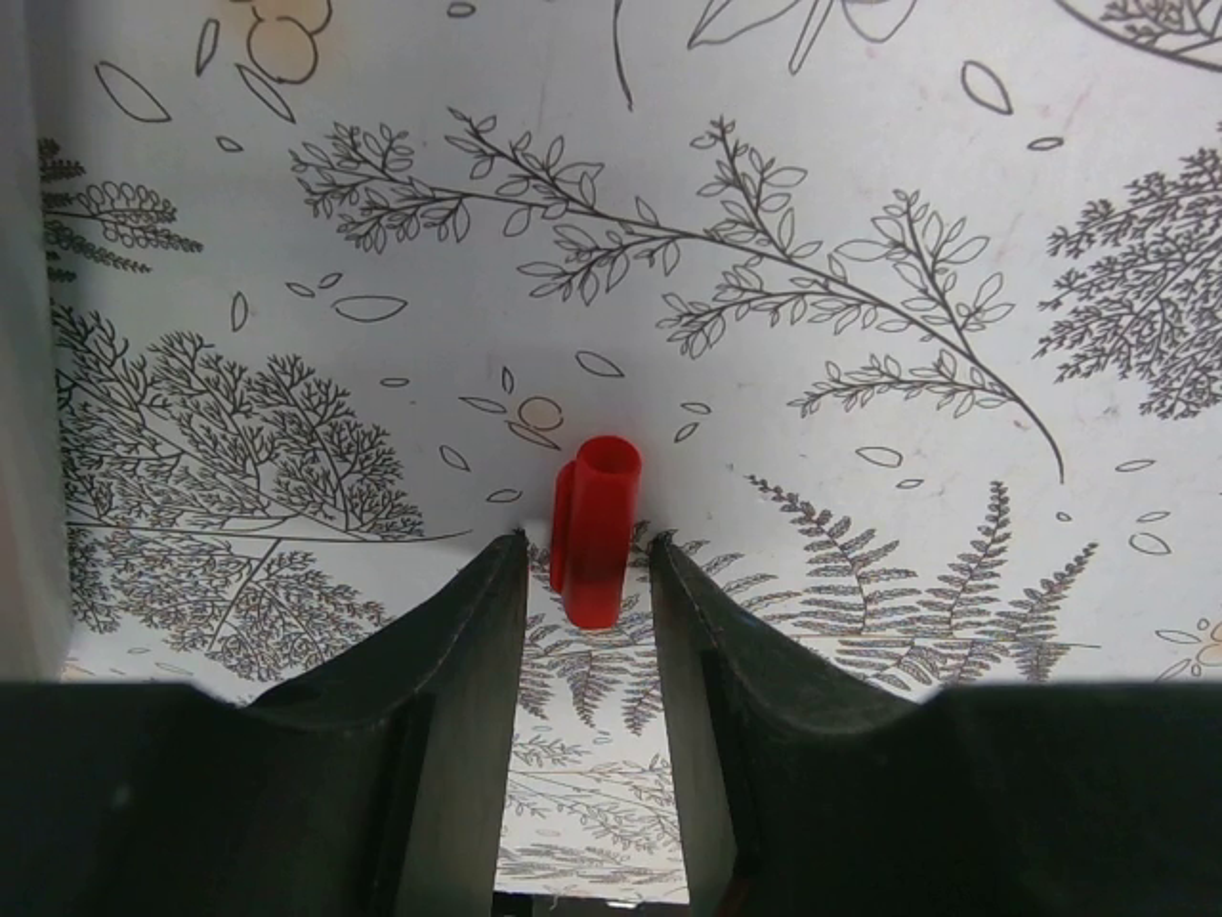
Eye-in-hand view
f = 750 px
The red marker at (600, 482) sits 125 mm from the camera.
The estimated width of the red marker at (600, 482) is 16 mm.
